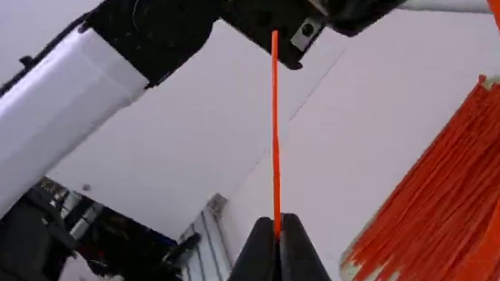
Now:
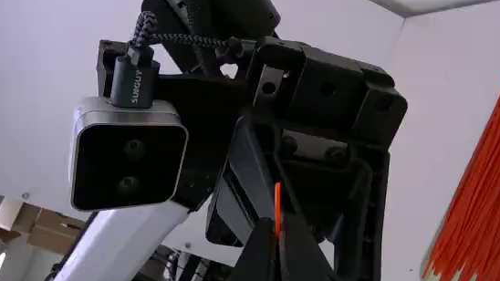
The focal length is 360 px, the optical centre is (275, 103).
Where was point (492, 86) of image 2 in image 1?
[454, 93]
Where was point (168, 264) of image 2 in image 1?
[52, 202]
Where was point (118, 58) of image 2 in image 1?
moved
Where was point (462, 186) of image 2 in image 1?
[403, 184]
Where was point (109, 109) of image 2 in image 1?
moved
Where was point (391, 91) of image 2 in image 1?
moved
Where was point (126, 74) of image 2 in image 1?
moved
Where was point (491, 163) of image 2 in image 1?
[439, 168]
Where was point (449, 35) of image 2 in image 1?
[419, 34]
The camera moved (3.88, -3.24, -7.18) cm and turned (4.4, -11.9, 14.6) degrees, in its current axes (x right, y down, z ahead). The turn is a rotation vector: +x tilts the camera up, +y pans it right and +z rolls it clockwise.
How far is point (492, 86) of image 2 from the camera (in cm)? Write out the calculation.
Same point in image 1: (454, 93)
Lens distortion: small
Corrected for the turn = (454, 93) rotated by (-4.4, 11.9, -14.6) degrees = (551, 60)
Parallax in x = 551 - 492 = 59 px
Pixels from centre = 551 - 275 = 276 px
Depth = (focal length * move right - pixels from centre * move ahead) / parallax = (360 * 3.88 - 276 * (-7.18)) / 59 = (1396.8 - (-1981.68)) / 59 = 3378.48 / 59 = 57.3 cm
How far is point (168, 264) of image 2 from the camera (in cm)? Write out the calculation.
Same point in image 1: (52, 202)
Lens distortion: small
Corrected for the turn = (52, 202) rotated by (-4.4, 11.9, -14.6) degrees = (172, 263)
Parallax in x = 172 - 168 = 4 px, too small to triangulate
Depth by eye ≈ 221.0 cm
